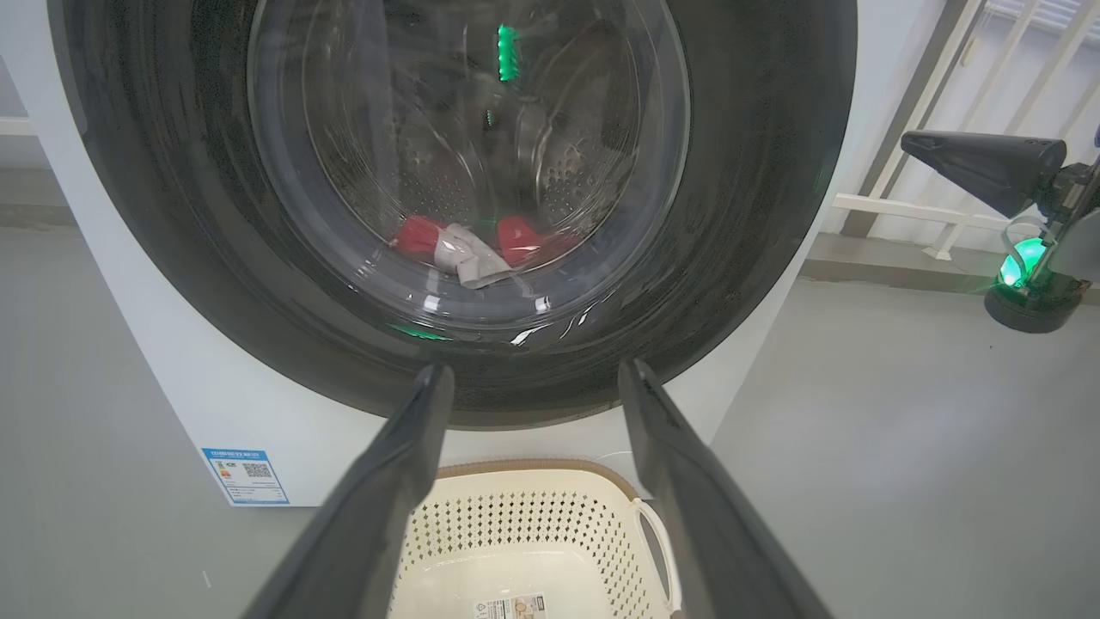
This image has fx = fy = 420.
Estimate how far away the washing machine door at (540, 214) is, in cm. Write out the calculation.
Real size ≈ 45.3 cm
Edge pixels: (121, 214), (815, 214)
Size in the image = 815 - 121 = 694 px
Depth = focal length × real size / size in the image = 420 × 45.3 / 694 = 27.4 cm
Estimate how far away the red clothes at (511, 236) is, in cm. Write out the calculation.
Real size ≈ 4.3 cm
Edge pixels: (498, 223), (529, 254)
Size in the image = √((529 - 498)² + (254 - 223)²) = 44 px
Depth = focal length × real size / size in the image = 420 × 4.3 / 44 = 41.0 cm
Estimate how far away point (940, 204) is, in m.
1.302
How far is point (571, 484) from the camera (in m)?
0.474
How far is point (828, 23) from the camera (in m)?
0.224
